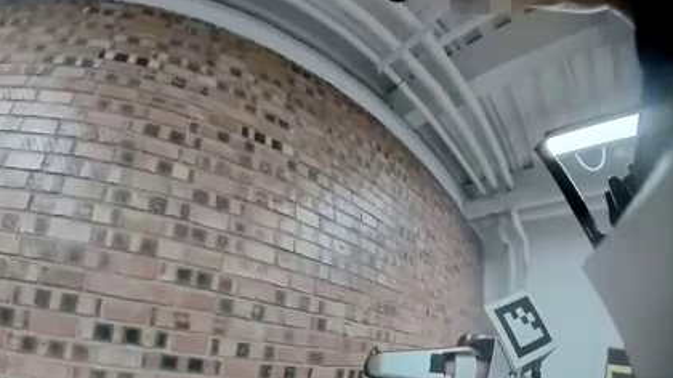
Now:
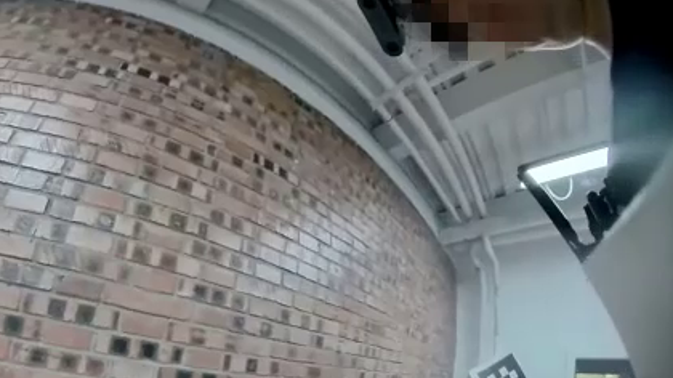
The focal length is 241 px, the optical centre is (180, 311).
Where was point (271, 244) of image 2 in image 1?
[263, 221]
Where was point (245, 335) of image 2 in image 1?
[235, 318]
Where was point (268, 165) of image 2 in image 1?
[259, 138]
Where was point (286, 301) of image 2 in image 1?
[281, 282]
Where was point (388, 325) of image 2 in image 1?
[404, 306]
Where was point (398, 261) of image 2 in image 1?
[416, 237]
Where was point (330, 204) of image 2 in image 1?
[334, 175]
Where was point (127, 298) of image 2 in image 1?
[108, 285]
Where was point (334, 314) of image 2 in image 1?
[338, 295]
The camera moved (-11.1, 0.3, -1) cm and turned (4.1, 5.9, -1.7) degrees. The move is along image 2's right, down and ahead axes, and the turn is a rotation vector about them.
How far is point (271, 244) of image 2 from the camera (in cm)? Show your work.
In image 1: (263, 221)
Lens distortion: small
With the camera's turn undone = (263, 221) rotated by (-4.1, -5.9, 1.7) degrees = (237, 244)
Shift in x = 237 − 271 = -34 px
Pixels from centre = 237 − 180 = 57 px
Depth = (focal length × move right − pixels from centre × move ahead) / shift = (241 × (-11.1) − 57 × (-1)) / (-34) = (-2675.1 − (-57)) / (-34) = -2618.1 / (-34) = 77.0 cm
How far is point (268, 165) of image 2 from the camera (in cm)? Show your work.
In image 1: (259, 138)
Lens distortion: too large to triangulate
Estimated depth ≈ 78.7 cm
